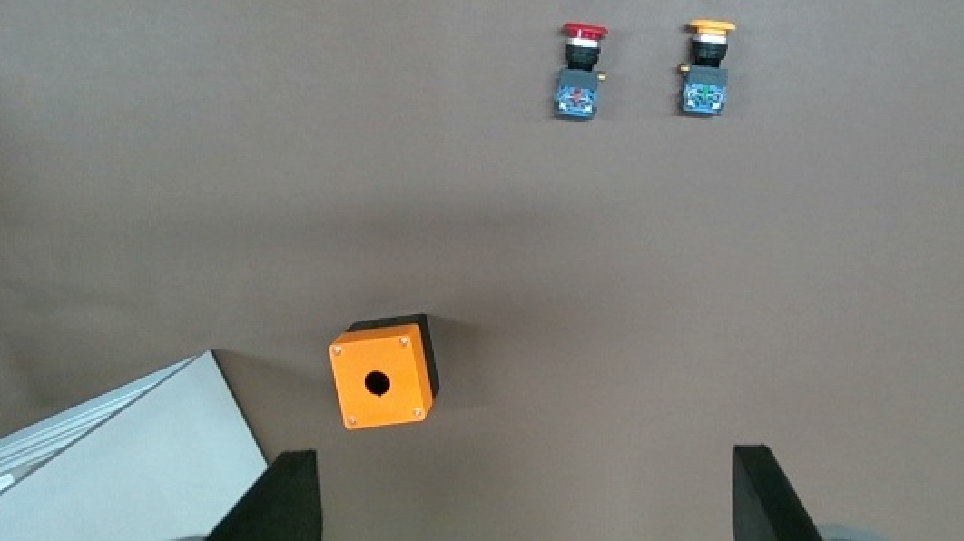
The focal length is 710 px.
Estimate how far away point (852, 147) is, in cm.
62.3
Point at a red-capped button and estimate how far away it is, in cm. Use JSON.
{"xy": [581, 29], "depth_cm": 58.7}
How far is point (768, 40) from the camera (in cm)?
60.9
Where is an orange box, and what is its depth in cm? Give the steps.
Pixel: (383, 356)
Opposite edges: (335, 381), (435, 364)
Size in pixels = sqrt((435 - 335)^2 + (381 - 364)^2) = 101 px
Real size ≈ 8.7 cm
Depth = focal length * real size / size in pixels = 710 * 8.7 / 101 = 61.2 cm
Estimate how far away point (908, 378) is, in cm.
65.6
